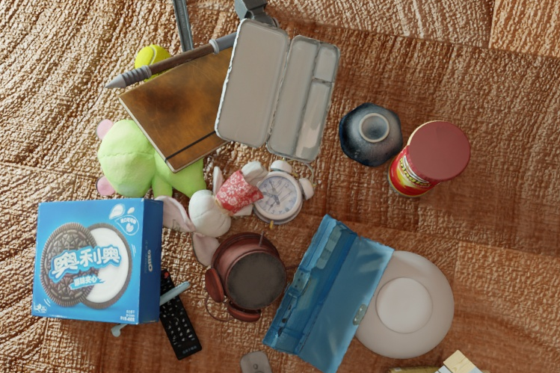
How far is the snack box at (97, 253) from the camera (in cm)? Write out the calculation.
Edge pixels: (34, 261), (161, 261)
True span parallel to the image plane ≈ 20.7 cm
Span in the image = 161 − 34 = 127 px
Focal length ≈ 690 px
Distance from the camera = focal length × true span / span in the image = 690 × 20.7 / 127 = 112.5 cm
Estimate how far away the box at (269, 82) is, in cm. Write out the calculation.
Edge pixels: (300, 35), (271, 153)
True span parallel to the image plane ≈ 20.0 cm
Span in the image = √((300 − 271)² + (153 − 35)²) = 122 px
Distance from the camera = focal length × true span / span in the image = 690 × 20.0 / 122 = 113.1 cm
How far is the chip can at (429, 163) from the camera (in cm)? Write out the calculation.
Edge pixels: (388, 180), (467, 137)
True span parallel to the image plane ≈ 13.9 cm
Span in the image = √((467 − 388)² + (180 − 137)²) = 90 px
Distance from the camera = focal length × true span / span in the image = 690 × 13.9 / 90 = 106.6 cm
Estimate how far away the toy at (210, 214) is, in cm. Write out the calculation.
Edge pixels: (180, 232), (253, 162)
True span parallel to the image plane ≈ 16.4 cm
Span in the image = √((253 − 180)² + (232 − 162)²) = 101 px
Distance from the camera = focal length × true span / span in the image = 690 × 16.4 / 101 = 112.0 cm
